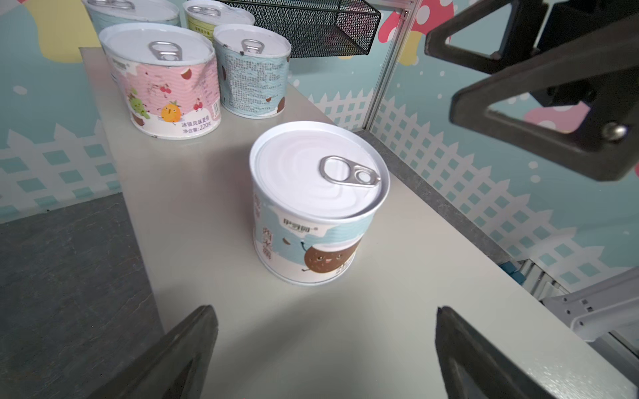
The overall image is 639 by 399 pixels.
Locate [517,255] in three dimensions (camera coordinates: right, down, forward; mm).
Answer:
(610, 188, 703)

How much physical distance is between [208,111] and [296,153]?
12.9cm

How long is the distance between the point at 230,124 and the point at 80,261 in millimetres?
466

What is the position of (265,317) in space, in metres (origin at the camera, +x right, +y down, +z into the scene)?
(-0.032, 0.064, 0.122)

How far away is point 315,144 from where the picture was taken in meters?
0.133

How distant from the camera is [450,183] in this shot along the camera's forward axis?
31.86 inches

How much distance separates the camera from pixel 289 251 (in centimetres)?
11.6

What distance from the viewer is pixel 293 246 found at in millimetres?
112

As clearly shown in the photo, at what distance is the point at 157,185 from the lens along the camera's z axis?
16.2 centimetres

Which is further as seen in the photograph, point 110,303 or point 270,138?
point 110,303

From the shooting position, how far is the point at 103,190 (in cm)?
55.4

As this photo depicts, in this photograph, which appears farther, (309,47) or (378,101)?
(378,101)

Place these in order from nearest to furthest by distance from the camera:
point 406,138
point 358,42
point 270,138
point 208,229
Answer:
point 270,138
point 208,229
point 358,42
point 406,138

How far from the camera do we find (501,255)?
26.51 inches

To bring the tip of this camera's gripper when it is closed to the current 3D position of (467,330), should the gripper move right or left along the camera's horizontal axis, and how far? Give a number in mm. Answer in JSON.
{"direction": "right", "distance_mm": 51}

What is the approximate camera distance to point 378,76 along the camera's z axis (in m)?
0.885

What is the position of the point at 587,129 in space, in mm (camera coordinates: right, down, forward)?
(124, -28, 105)

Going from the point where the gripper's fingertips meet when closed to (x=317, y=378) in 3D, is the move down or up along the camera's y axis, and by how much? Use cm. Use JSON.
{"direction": "down", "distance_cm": 3.5}

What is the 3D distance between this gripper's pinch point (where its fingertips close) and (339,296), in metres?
0.046

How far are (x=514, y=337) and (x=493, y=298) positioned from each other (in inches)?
0.91

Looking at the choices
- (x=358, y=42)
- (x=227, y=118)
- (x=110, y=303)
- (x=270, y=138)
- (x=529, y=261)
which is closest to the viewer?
(x=270, y=138)

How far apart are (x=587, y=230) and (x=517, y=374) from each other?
0.794 meters

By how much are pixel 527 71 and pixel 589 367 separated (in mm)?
180

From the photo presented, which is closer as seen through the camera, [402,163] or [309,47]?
[309,47]

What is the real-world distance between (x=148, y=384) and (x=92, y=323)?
0.491m

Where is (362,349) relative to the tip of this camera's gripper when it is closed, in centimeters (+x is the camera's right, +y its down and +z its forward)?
(2.2, 3.0, 2.8)

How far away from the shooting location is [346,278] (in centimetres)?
14.7
